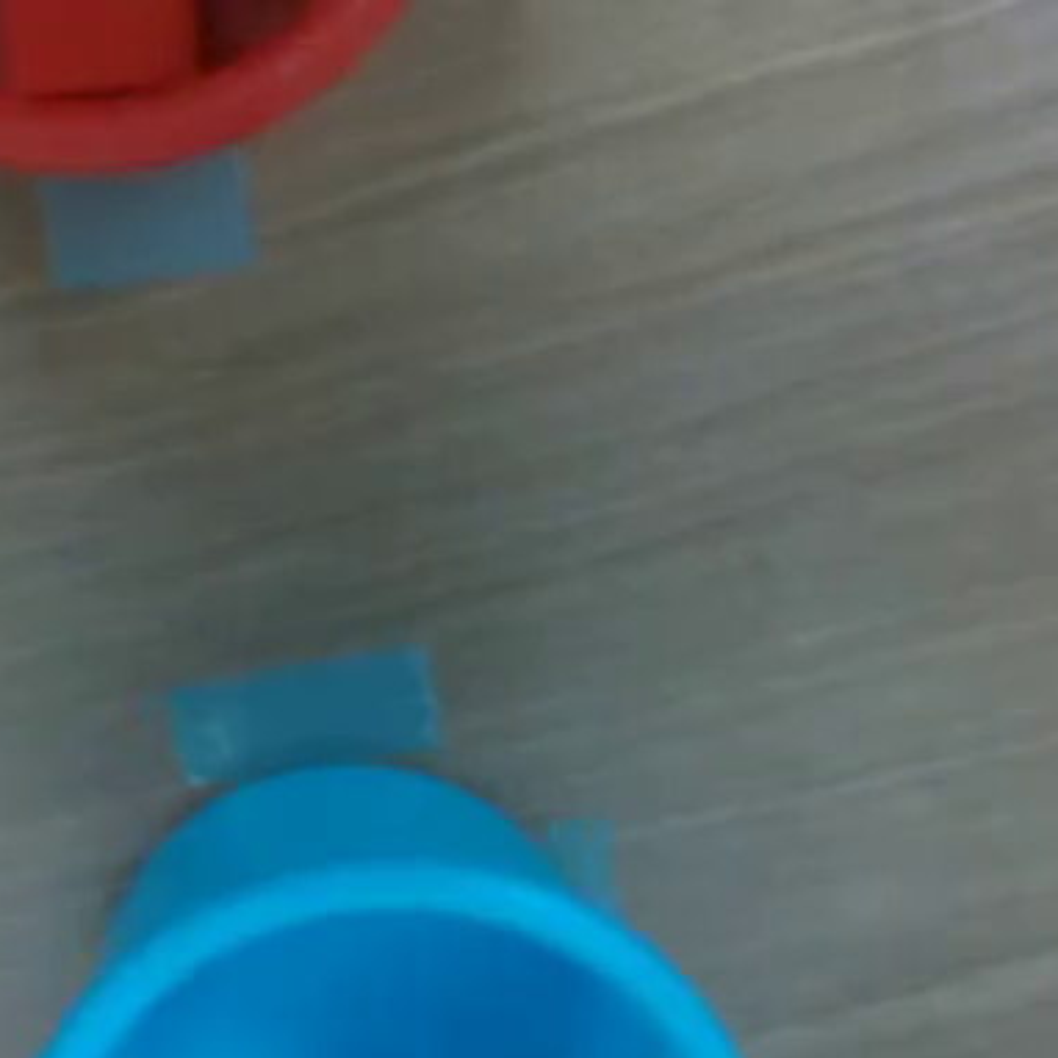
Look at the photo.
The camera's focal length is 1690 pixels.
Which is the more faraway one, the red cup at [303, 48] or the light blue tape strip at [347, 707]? the light blue tape strip
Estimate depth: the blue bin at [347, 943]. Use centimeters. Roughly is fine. 29 cm
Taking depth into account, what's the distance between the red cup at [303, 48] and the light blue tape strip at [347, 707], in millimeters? 121 mm
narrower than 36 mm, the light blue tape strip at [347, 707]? yes
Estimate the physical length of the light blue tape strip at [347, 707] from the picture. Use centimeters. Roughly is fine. 4 cm
